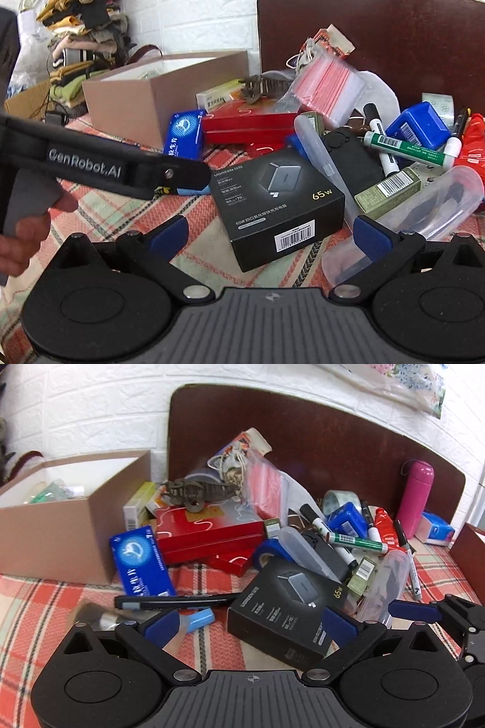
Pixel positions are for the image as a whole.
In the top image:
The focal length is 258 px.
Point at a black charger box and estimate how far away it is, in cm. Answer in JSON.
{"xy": [276, 204], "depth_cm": 20.7}
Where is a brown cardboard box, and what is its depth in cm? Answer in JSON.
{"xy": [156, 94], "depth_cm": 34.2}
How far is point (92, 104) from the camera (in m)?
0.46
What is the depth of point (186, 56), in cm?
60.4
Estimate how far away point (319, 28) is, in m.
0.41
